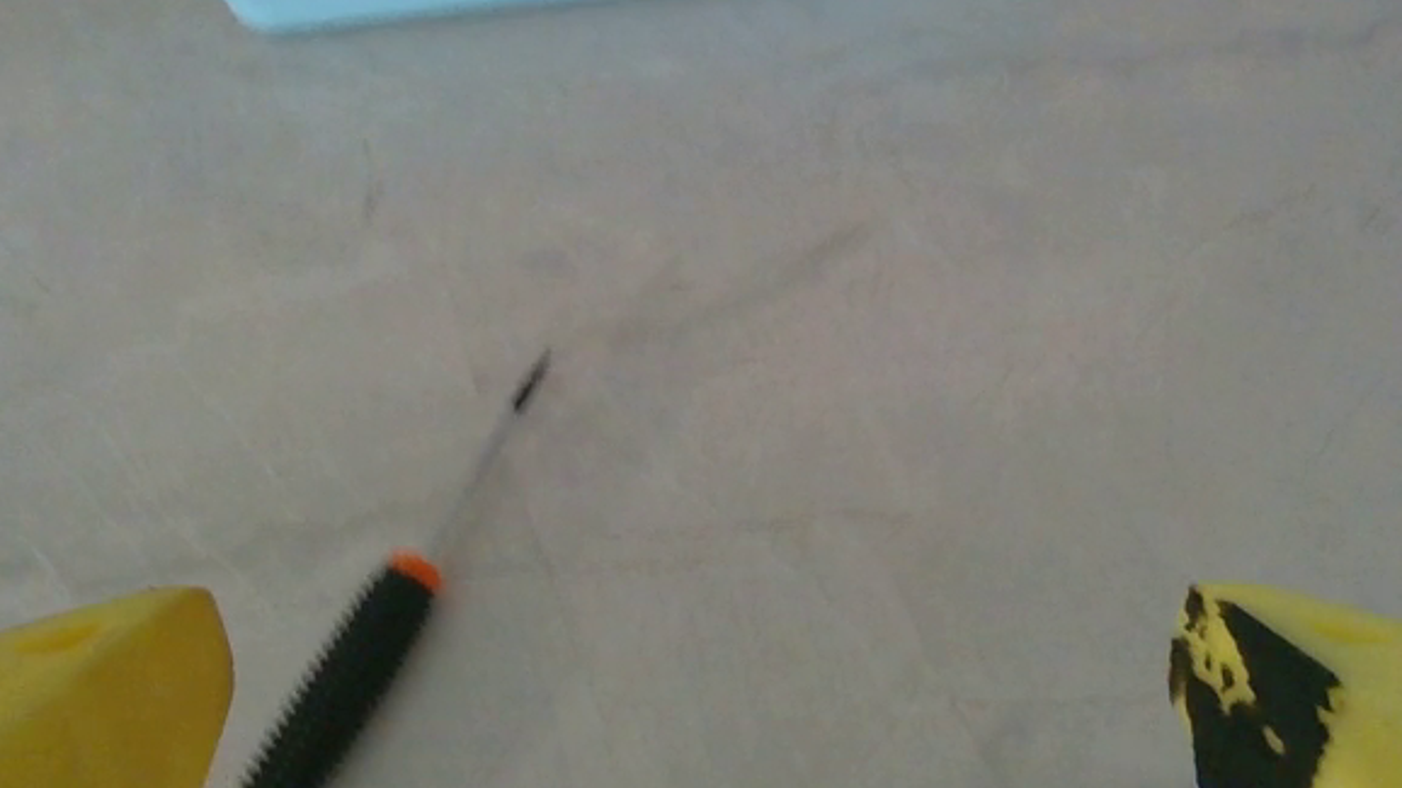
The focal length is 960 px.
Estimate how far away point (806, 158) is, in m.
0.24
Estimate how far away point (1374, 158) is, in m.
0.22
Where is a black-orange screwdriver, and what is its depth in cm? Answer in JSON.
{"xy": [335, 699], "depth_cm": 16.4}
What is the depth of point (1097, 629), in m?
0.17
